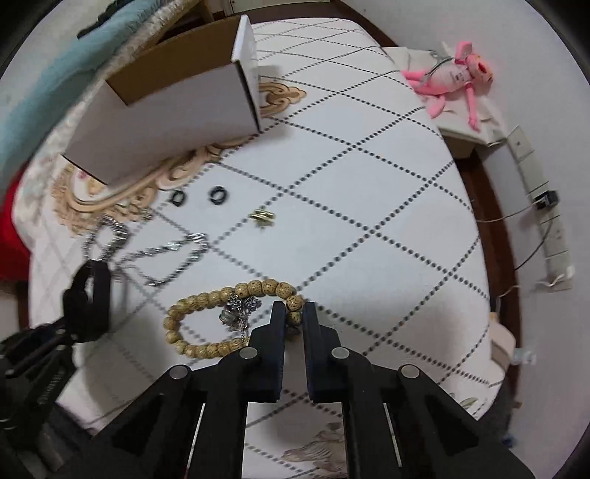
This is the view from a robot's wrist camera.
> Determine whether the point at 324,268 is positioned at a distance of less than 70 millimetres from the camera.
No
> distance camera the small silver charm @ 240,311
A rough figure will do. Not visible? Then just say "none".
136 millimetres
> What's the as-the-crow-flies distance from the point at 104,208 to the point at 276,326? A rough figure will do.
212 millimetres
